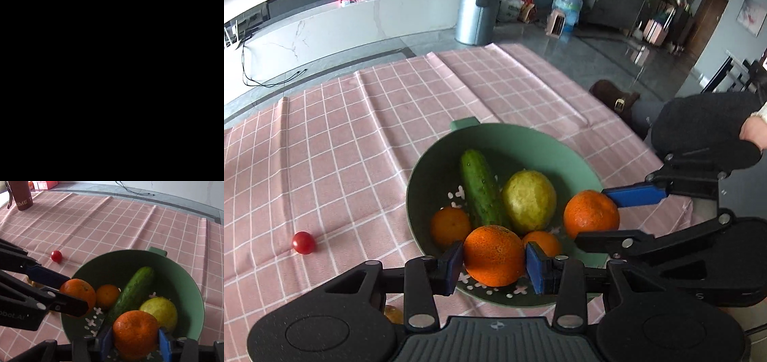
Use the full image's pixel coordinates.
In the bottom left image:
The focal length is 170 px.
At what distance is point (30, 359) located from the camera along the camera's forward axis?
0.220 ft

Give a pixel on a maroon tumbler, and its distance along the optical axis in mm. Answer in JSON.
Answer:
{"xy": [21, 190], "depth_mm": 551}

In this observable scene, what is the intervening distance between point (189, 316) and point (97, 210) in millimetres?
433

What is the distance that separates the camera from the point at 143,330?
12.6 centimetres

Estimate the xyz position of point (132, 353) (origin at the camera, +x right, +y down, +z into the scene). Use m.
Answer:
(0.015, 0.064, 0.125)

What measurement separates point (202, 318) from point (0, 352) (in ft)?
1.14

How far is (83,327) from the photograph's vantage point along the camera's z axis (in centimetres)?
25.6

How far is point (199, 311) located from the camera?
0.21 metres

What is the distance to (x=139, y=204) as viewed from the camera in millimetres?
555

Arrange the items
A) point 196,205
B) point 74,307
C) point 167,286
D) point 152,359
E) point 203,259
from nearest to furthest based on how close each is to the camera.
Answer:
point 74,307 < point 152,359 < point 167,286 < point 203,259 < point 196,205

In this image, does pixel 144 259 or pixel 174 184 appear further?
pixel 174 184

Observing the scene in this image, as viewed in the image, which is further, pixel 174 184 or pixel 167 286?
pixel 174 184

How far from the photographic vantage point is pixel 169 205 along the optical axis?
4.541 feet

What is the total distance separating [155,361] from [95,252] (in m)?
0.27

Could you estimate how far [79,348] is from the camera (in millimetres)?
83

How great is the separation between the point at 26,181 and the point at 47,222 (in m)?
0.23

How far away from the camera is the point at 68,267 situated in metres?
0.38

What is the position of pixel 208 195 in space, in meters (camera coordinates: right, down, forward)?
(0.869, -0.749, 1.344)
